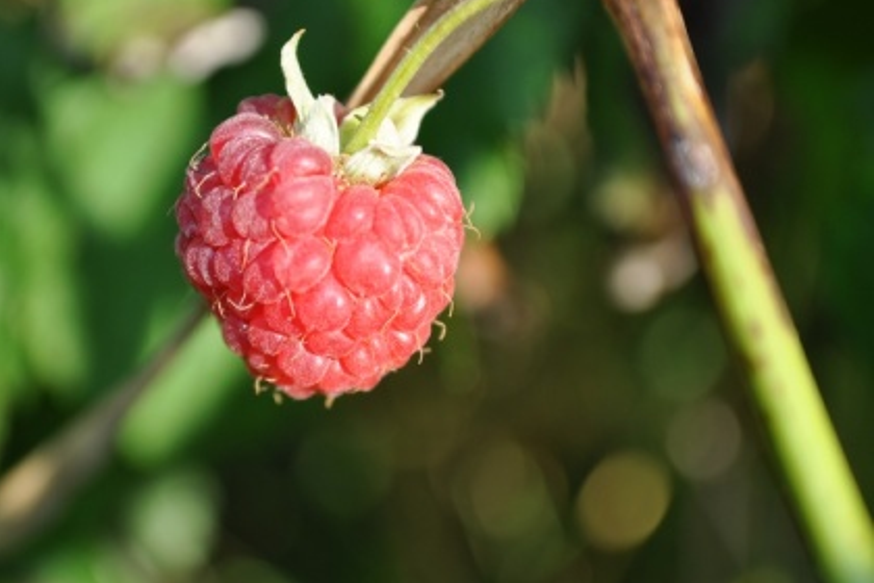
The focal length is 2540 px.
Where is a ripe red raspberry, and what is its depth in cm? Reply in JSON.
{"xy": [315, 250], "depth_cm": 16.3}
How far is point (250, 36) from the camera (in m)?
0.235
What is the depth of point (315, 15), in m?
0.224
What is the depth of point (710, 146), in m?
0.153
